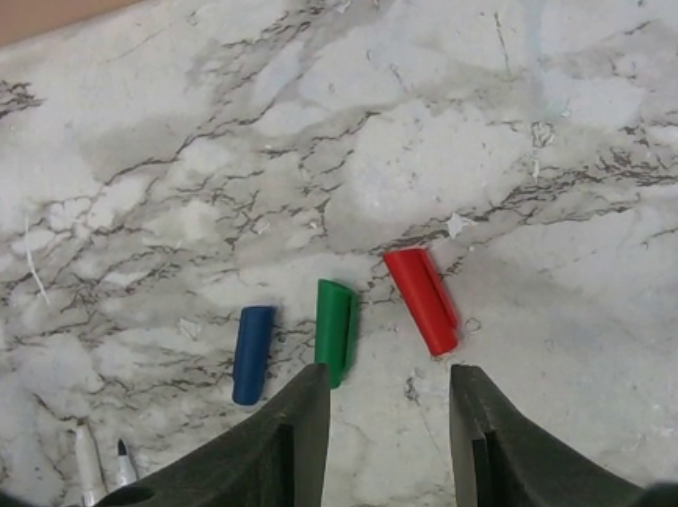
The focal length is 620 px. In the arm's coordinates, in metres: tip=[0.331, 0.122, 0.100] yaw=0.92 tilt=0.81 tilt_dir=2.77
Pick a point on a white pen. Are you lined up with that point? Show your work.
White pen: pixel (90, 470)
Where the gripper would land if lowered straight down: (454, 328)
Offset right in the image ≈ -0.168 m
Offset up in the image ≈ -0.071 m
Image right, in the arm's axes = (cos(yaw), sin(yaw)) = (cos(0.92), sin(0.92)) = (0.606, 0.796)
Image up, in the arm's axes = (-sin(yaw), cos(yaw)) = (-0.796, 0.606)
Move = offset right × image right + offset up × image up = -0.168 × (0.606, 0.796) + (-0.071) × (-0.796, 0.606) = (-0.045, -0.177) m
Goal = tip + move = (0.331, 0.122) + (-0.045, -0.177) = (0.286, -0.055) m
Length of the move = √((-0.045)² + (-0.177)²) = 0.183 m
Lined up (within 0.02 m)? 0.183 ≥ 0.02, so no
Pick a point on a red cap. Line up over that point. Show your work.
Red cap: pixel (409, 265)
Where the gripper would land if lowered straight down: (454, 328)
Offset right in the image ≈ -0.015 m
Offset up in the image ≈ 0.023 m
Image right, in the arm's axes = (cos(yaw), sin(yaw)) = (cos(0.92), sin(0.92)) = (0.606, 0.796)
Image up, in the arm's axes = (-sin(yaw), cos(yaw)) = (-0.796, 0.606)
Move = offset right × image right + offset up × image up = -0.015 × (0.606, 0.796) + 0.023 × (-0.796, 0.606) = (-0.027, 0.002) m
Goal = tip + move = (0.331, 0.122) + (-0.027, 0.002) = (0.304, 0.124) m
Length of the move = √((-0.027)² + 0.002²) = 0.027 m
Lined up already (within 0.02 m)? 0.027 ≥ 0.02, so no
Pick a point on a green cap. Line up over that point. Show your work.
Green cap: pixel (337, 301)
Where the gripper would land if lowered straight down: (454, 328)
Offset right in the image ≈ -0.044 m
Offset up in the image ≈ 0.009 m
Image right, in the arm's axes = (cos(yaw), sin(yaw)) = (cos(0.92), sin(0.92)) = (0.606, 0.796)
Image up, in the arm's axes = (-sin(yaw), cos(yaw)) = (-0.796, 0.606)
Move = offset right × image right + offset up × image up = -0.044 × (0.606, 0.796) + 0.009 × (-0.796, 0.606) = (-0.034, -0.030) m
Goal = tip + move = (0.331, 0.122) + (-0.034, -0.030) = (0.297, 0.092) m
Length of the move = √((-0.034)² + (-0.030)²) = 0.045 m
Lined up already (within 0.02 m)? 0.045 ≥ 0.02, so no
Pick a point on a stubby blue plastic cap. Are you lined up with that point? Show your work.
Stubby blue plastic cap: pixel (260, 316)
Where the gripper would land if lowered straight down: (454, 328)
Offset right in the image ≈ -0.076 m
Offset up in the image ≈ 0.002 m
Image right, in the arm's axes = (cos(yaw), sin(yaw)) = (cos(0.92), sin(0.92)) = (0.606, 0.796)
Image up, in the arm's axes = (-sin(yaw), cos(yaw)) = (-0.796, 0.606)
Move = offset right × image right + offset up × image up = -0.076 × (0.606, 0.796) + 0.002 × (-0.796, 0.606) = (-0.048, -0.059) m
Goal = tip + move = (0.331, 0.122) + (-0.048, -0.059) = (0.283, 0.063) m
Length of the move = √((-0.048)² + (-0.059)²) = 0.076 m
Lined up (within 0.02 m)? 0.076 ≥ 0.02, so no
